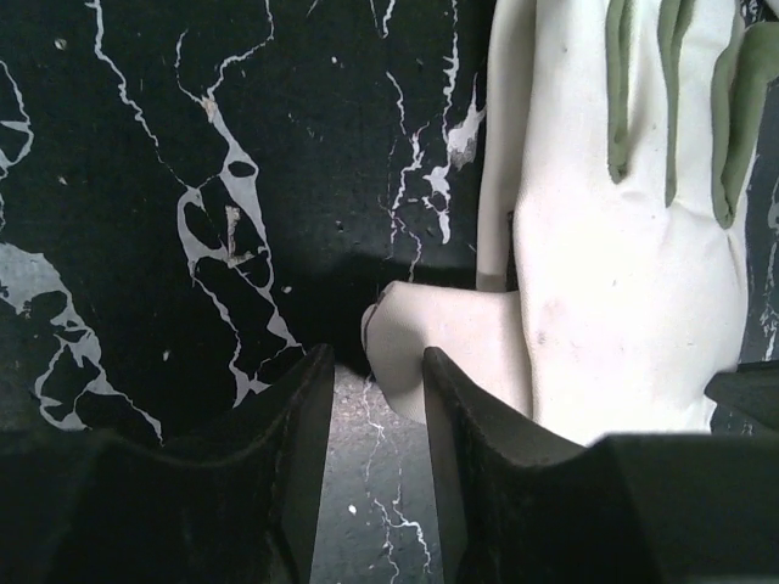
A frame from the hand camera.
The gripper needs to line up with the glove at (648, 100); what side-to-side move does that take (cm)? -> Right: 9.3 cm
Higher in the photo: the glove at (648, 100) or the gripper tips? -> The glove at (648, 100)
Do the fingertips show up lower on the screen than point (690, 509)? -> No
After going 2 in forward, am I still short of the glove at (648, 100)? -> Yes
